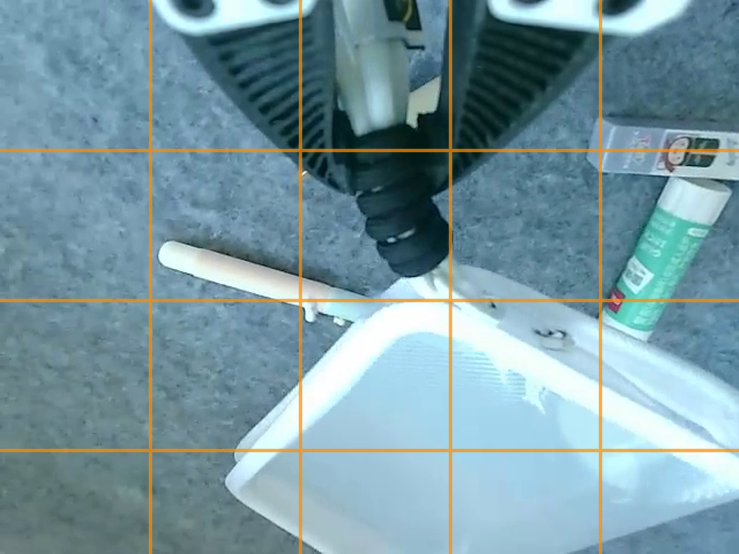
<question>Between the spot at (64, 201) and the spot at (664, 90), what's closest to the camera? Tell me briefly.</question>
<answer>It's the spot at (664, 90).</answer>
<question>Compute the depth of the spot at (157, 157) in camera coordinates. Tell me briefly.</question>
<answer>It's about 201 millimeters away.</answer>
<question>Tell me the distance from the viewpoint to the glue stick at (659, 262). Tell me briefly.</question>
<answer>Close to 200 millimeters.</answer>
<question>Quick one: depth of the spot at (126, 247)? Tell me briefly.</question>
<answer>It's roughly 221 millimeters from the lens.</answer>
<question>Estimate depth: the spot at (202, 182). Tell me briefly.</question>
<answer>204 millimeters from the camera.</answer>
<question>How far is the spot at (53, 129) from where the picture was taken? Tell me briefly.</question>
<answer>Estimated at 200 millimeters.</answer>
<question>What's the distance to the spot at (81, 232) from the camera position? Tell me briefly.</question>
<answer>About 220 millimeters from the camera.</answer>
